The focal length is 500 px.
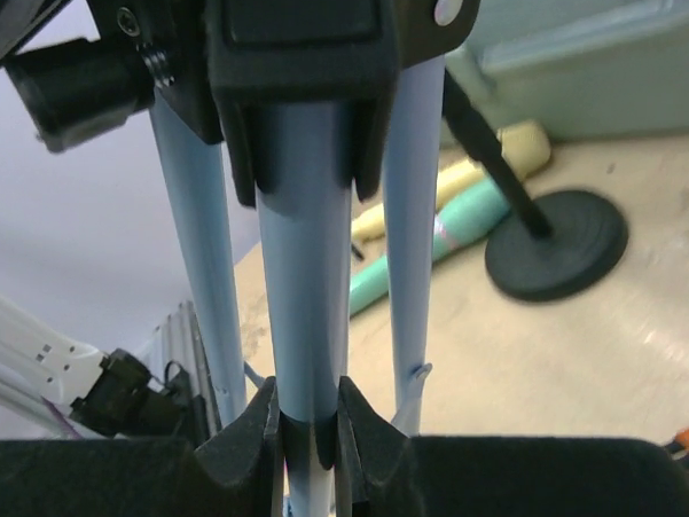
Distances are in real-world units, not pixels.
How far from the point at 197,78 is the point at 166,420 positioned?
0.586 meters

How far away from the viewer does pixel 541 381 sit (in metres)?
0.344

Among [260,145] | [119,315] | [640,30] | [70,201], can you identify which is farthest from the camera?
[119,315]

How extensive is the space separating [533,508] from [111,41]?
0.084 metres

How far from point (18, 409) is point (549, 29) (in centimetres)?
86.1

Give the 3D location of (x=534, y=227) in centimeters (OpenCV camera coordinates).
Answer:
(14.6, -2.4, 39.2)

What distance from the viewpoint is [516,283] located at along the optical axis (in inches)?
15.52

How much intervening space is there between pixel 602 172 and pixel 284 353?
16.15 inches

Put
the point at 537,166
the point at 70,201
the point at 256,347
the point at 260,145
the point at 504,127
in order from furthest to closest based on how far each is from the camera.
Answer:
the point at 70,201
the point at 256,347
the point at 504,127
the point at 537,166
the point at 260,145

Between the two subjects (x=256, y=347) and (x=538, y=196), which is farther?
(x=256, y=347)

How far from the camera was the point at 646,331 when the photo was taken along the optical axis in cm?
32.1

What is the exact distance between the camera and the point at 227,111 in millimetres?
60

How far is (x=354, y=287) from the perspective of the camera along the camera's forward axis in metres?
0.508

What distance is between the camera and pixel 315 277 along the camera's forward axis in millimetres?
90

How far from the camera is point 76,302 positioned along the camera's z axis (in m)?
0.791

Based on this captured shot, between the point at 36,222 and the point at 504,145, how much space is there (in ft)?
2.184

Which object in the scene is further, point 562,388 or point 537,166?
point 537,166

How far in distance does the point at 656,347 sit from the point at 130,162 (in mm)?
694

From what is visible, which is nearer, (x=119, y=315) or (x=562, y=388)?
(x=562, y=388)

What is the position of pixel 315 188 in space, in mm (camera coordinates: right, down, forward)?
(-4, -11, 75)

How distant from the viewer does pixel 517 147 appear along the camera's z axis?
462 mm

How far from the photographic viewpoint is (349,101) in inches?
2.54

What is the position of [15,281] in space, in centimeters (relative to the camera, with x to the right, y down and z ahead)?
(-51.5, 3.6, 74.5)
